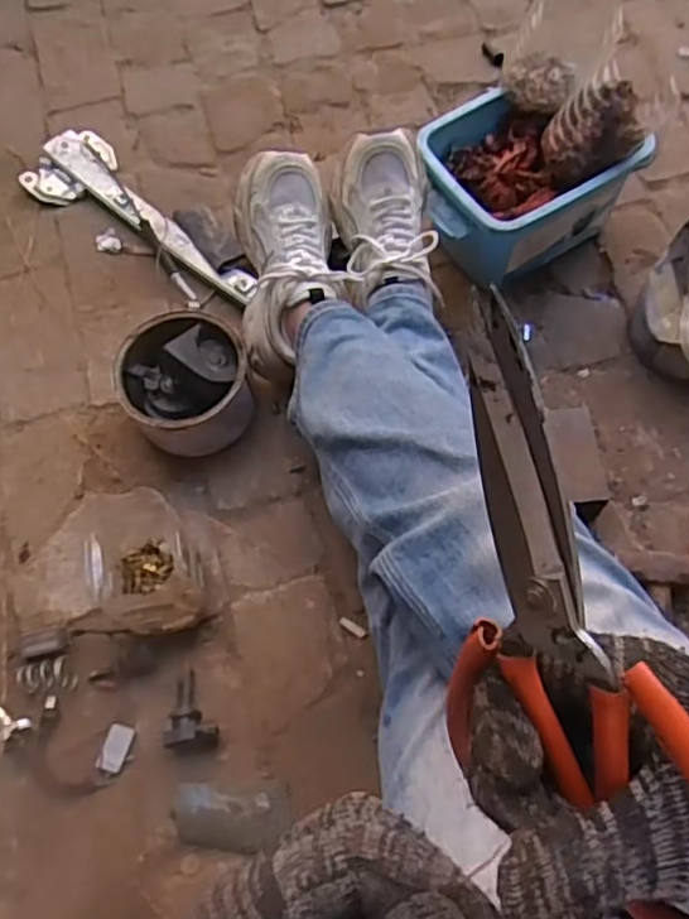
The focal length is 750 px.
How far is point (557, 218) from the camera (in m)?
0.871
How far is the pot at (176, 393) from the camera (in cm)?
87.8
